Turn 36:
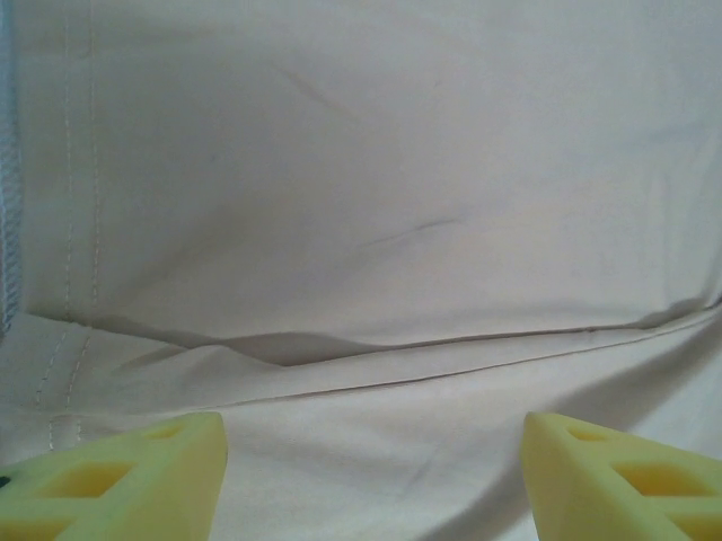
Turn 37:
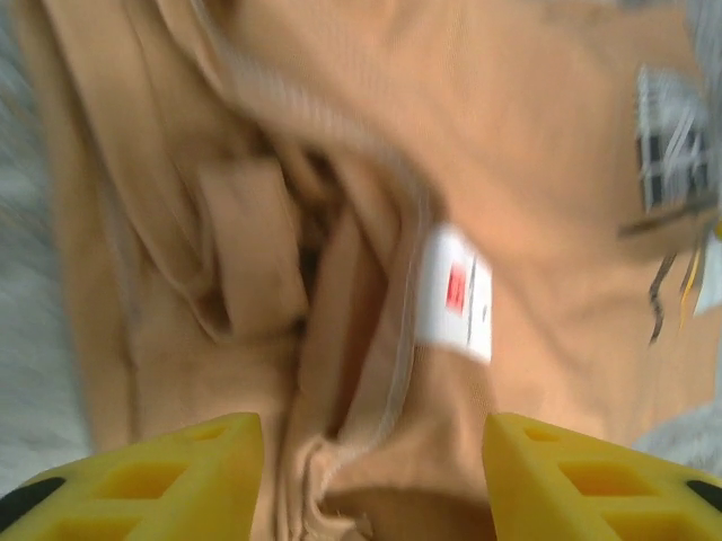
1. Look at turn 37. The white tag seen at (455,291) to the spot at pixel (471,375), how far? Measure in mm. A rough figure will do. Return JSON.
{"answer_mm": 24}
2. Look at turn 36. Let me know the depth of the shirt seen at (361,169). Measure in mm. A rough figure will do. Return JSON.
{"answer_mm": 157}
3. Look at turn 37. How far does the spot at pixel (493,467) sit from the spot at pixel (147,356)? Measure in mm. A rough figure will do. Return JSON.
{"answer_mm": 88}
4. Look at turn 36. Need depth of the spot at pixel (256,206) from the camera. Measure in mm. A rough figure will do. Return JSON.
{"answer_mm": 141}
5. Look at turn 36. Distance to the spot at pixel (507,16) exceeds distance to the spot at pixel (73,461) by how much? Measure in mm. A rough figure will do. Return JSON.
{"answer_mm": 117}
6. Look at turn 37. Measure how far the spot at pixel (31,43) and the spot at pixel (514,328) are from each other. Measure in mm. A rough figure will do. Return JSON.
{"answer_mm": 158}
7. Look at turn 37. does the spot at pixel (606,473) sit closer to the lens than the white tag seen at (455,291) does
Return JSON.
{"answer": true}
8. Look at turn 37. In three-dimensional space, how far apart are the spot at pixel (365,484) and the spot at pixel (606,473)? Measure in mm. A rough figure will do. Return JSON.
{"answer_mm": 78}
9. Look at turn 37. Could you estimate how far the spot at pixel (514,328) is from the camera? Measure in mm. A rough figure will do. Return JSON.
{"answer_mm": 154}
